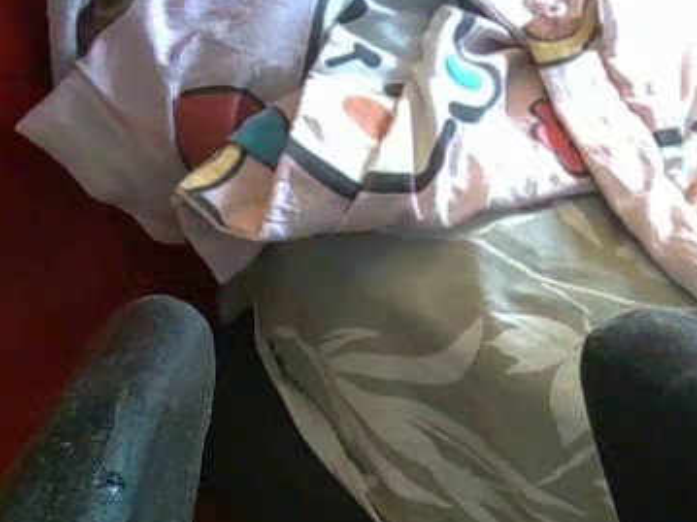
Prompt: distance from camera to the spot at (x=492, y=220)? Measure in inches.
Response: ~17.7 inches.

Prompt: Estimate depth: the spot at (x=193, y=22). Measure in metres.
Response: ~0.479 metres.

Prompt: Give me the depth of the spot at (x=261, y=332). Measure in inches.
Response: ~23.4 inches.

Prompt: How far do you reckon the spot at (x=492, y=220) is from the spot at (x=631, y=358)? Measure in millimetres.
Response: ~360 millimetres.

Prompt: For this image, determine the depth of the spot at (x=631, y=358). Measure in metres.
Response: ~0.093 metres.

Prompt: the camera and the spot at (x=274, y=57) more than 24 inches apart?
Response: No.

